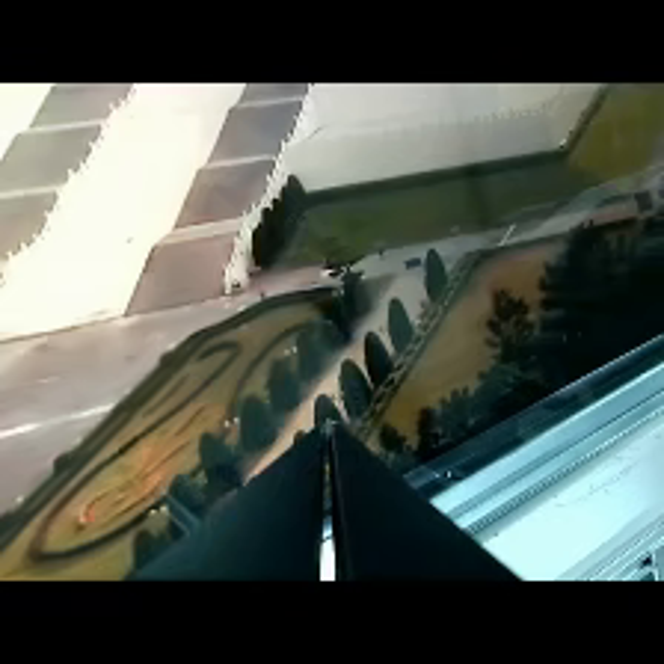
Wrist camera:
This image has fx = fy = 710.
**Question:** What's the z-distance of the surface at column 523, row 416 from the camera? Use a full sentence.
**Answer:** The surface at column 523, row 416 lies at roughly 50.2 centimetres from the camera.

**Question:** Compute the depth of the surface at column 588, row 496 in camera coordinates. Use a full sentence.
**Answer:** The surface at column 588, row 496 lies at roughly 53.7 centimetres from the camera.

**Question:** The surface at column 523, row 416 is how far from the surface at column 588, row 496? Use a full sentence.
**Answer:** The distance separating the surface at column 588, row 496 and the surface at column 523, row 416 is roughly 9.4 centimetres.

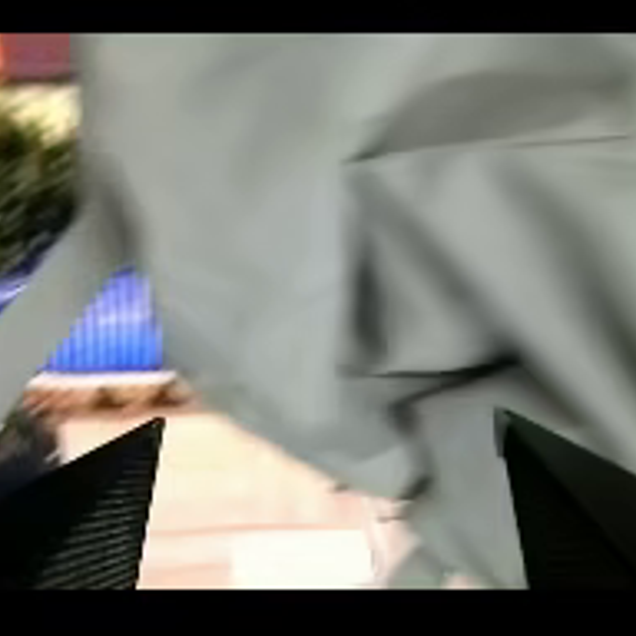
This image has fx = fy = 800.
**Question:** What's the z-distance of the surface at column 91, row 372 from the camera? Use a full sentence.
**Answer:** The surface at column 91, row 372 lies at roughly 25.8 centimetres from the camera.

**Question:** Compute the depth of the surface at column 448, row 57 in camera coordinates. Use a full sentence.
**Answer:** The surface at column 448, row 57 lies at roughly 24.3 centimetres from the camera.

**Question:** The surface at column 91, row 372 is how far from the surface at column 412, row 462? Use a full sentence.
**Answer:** The distance separating the surface at column 412, row 462 and the surface at column 91, row 372 is roughly 11.4 centimetres.

